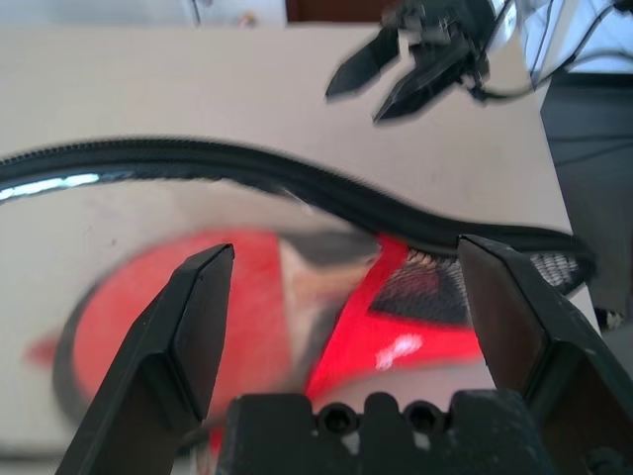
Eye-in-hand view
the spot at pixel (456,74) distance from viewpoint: 27.4 cm.
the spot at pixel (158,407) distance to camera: 7.9 cm.
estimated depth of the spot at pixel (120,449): 6.5 cm.
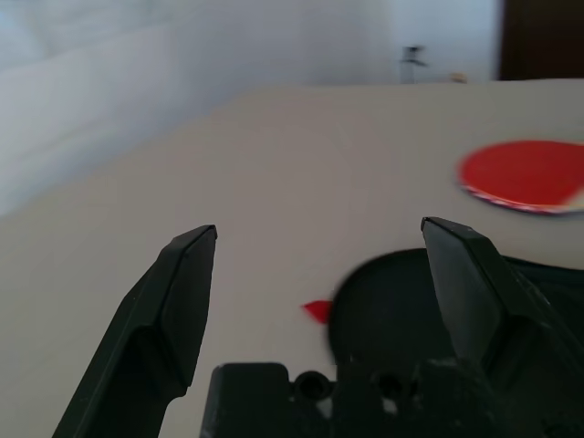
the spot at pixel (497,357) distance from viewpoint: 8.0 cm.
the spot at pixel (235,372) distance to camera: 6.4 cm.
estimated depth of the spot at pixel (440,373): 6.1 cm.
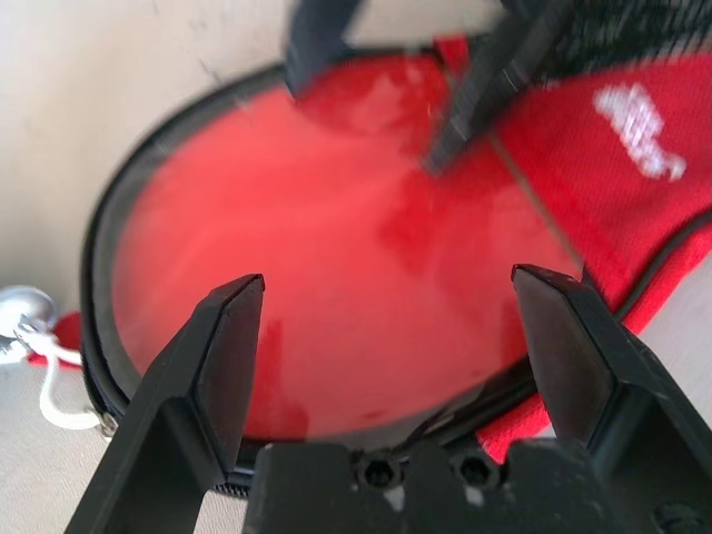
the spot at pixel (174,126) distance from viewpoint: 18.9 cm.
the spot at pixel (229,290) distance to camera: 10.8 cm.
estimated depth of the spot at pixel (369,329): 13.5 cm.
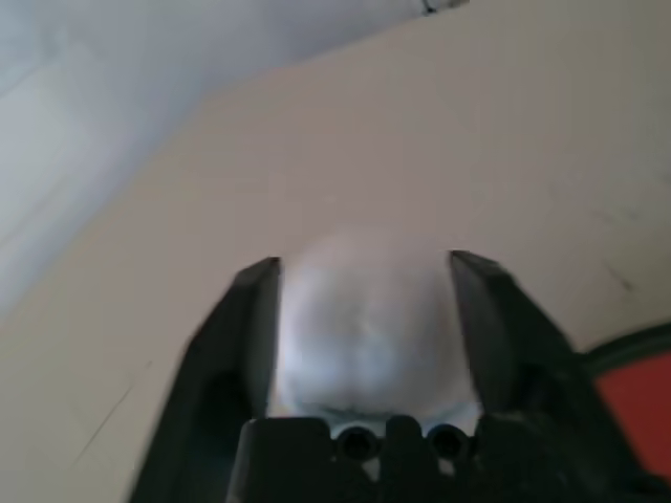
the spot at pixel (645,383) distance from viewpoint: 17.9 cm.
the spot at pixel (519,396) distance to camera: 8.5 cm.
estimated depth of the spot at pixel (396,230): 34.8 cm.
